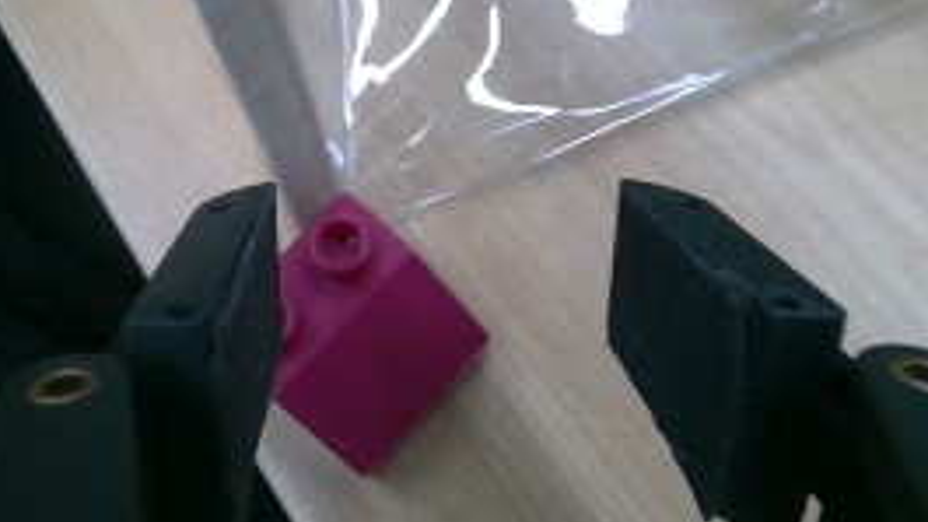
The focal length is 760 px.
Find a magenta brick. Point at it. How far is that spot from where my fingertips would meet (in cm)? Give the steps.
Where the fingertips would meet: at (444, 230), depth ≈ 11.2 cm
Magenta brick: at (383, 334), depth ≈ 12.1 cm
Ahead = object depth − fingertip depth = 12.1 − 11.2 = 0.9 cm
Right of the fingertips ≈ -0.9 cm
Down from the fingertips ≈ 1.7 cm
Straight-line distance = √(ahead² + right² + down²) = √(0.9² + (-0.9)² + 1.7²) = 2.1 cm
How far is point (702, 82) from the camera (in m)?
0.153
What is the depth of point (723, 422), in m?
0.074
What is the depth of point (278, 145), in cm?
10.3
